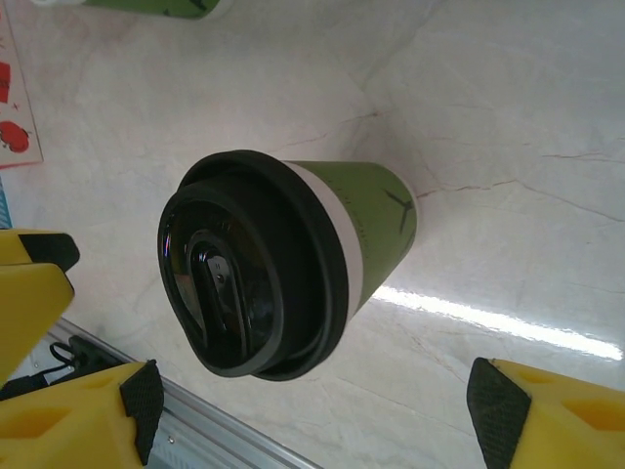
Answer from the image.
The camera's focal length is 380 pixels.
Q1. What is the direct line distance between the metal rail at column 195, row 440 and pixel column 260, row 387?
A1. Roughly 151 millimetres.

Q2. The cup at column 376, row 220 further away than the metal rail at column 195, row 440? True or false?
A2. false

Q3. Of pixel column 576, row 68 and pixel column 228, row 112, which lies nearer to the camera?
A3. That would be pixel column 576, row 68.

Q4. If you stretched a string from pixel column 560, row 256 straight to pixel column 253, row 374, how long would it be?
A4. Just about 153 millimetres.

